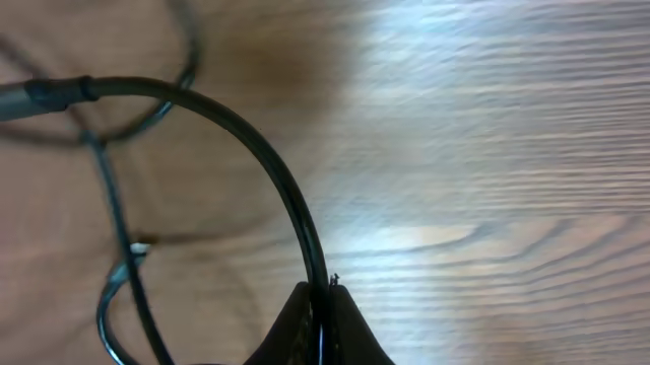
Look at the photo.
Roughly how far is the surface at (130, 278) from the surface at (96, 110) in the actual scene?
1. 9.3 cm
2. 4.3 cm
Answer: 1
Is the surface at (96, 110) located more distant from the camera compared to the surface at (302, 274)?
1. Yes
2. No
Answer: 2
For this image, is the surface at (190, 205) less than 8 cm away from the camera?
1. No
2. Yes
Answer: 1
